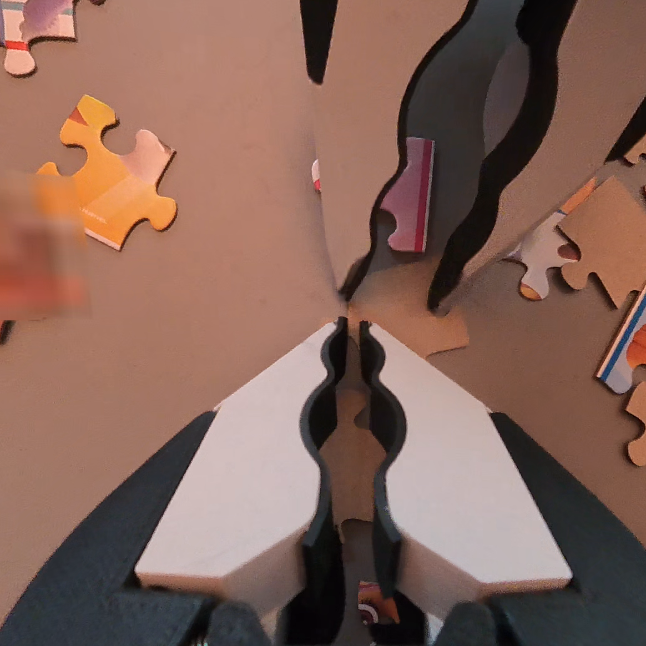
Operator: Tell me the distance from the viewpoint to point <385, 125>. (Unit: millimetres) Leave out the unit.
Robot: 107
Operator: what is distance of point <146, 348> to the camera
(Unit: millimetres) Leave out the unit.
Robot: 152
Operator: What's the distance to point <259, 465> from the camera position, in millimetres? Leave out the unit.
Robot: 81
